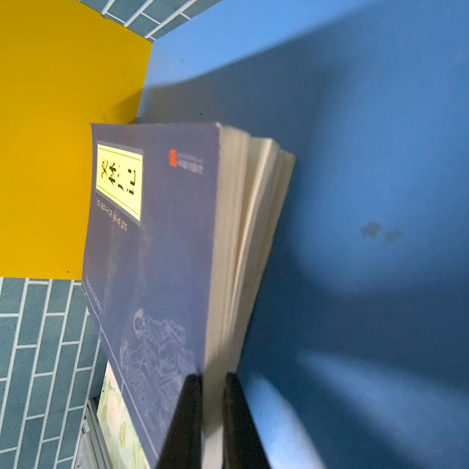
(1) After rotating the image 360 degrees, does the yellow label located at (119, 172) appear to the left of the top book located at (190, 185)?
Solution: yes
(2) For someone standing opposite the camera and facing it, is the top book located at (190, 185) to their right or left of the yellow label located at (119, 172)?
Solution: left
